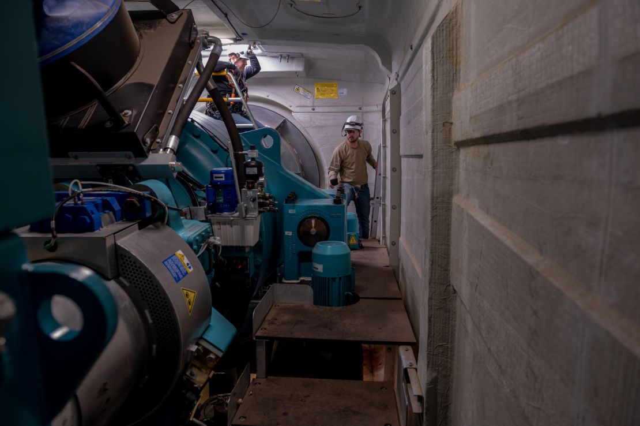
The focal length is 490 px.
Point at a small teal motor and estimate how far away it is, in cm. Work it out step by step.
Pixel: (332, 274)
Opposite edges: (330, 240), (334, 305)
Apparent span = √((334 − 330)² + (305 − 240)²) = 65 px
True span ≈ 56.1 cm
Depth = focal length × true span ÷ apparent span = 490 × 56.1 ÷ 65 = 422.9 cm
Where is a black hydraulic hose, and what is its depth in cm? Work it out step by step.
Pixel: (226, 122)
Opposite edges: (201, 62), (243, 186)
Apparent span = √((243 − 201)² + (186 − 62)²) = 131 px
True span ≈ 115.6 cm
Depth = focal length × true span ÷ apparent span = 490 × 115.6 ÷ 131 = 432.4 cm
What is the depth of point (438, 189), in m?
2.672
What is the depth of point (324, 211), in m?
5.204
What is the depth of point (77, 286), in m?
1.419
